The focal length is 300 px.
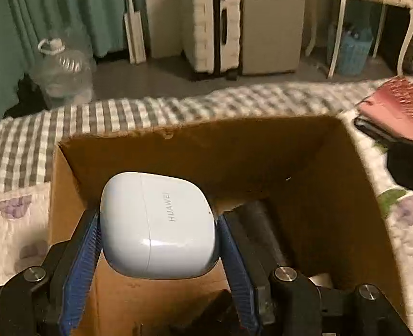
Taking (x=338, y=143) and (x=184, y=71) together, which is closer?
(x=338, y=143)

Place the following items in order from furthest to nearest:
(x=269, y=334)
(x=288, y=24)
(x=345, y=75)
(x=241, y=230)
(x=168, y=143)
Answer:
(x=345, y=75)
(x=288, y=24)
(x=168, y=143)
(x=241, y=230)
(x=269, y=334)

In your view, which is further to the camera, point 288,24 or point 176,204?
point 288,24

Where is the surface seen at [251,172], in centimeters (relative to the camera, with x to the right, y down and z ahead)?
(4.1, 0.4, 26.9)

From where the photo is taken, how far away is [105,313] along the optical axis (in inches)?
8.45

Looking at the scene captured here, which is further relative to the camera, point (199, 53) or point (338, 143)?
point (199, 53)

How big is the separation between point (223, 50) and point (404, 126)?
53.31 inches

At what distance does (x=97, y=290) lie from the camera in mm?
223

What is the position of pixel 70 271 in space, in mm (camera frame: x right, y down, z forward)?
(-37, 30, 74)

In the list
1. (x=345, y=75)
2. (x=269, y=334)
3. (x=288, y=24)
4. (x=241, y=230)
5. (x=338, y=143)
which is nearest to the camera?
(x=269, y=334)

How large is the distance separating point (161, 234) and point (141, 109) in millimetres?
290

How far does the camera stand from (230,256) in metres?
0.10

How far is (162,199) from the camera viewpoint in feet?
0.36

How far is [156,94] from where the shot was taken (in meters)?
1.64

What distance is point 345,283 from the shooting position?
0.22m

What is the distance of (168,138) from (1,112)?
5.284ft

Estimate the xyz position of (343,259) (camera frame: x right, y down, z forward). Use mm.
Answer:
(117, 77, 223)

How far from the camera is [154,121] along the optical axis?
1.130ft

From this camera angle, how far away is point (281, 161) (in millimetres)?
267

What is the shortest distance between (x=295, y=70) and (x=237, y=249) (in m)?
1.89

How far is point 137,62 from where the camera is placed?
1.90m

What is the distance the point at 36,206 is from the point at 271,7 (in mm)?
1581

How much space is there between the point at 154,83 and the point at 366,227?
1.67 m
